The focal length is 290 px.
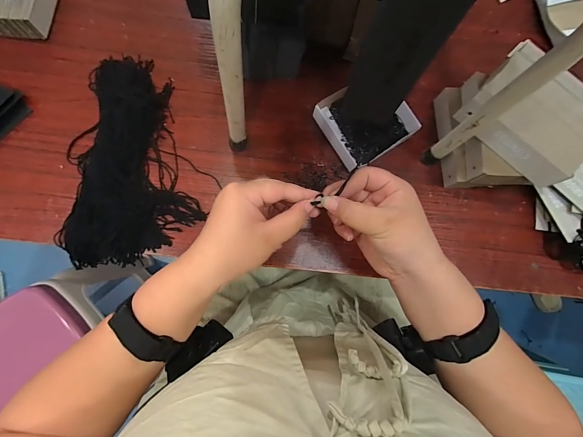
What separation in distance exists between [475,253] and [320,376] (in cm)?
28.8

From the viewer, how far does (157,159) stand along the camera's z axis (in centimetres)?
37.8

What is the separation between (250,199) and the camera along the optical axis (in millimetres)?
243

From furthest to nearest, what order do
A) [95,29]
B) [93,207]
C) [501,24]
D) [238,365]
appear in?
[501,24] > [95,29] > [93,207] > [238,365]

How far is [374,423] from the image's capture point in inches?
6.88

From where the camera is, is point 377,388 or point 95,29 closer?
point 377,388

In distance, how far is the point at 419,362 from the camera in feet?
0.90

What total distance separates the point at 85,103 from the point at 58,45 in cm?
9.5

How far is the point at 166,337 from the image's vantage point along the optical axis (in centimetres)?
25.3

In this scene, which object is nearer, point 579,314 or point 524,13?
point 524,13

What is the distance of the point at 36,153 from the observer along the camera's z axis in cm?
36.6

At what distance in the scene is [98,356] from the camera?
0.24 meters

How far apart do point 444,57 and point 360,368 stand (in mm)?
427

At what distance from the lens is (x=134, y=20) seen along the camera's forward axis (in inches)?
16.32

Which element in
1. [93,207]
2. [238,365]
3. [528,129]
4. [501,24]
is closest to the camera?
[238,365]

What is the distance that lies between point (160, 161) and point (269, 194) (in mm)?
203

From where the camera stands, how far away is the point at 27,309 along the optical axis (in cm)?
58.9

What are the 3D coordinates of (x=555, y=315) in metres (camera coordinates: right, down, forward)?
(1.042, 0.383, 1.164)

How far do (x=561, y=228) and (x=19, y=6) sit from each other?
0.73 m

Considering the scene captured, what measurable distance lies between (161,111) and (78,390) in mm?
310

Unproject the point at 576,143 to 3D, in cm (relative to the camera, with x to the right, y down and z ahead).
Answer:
(30.4, -8.0, 31.5)

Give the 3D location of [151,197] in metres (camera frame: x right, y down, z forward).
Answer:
(-0.172, -0.026, 0.362)
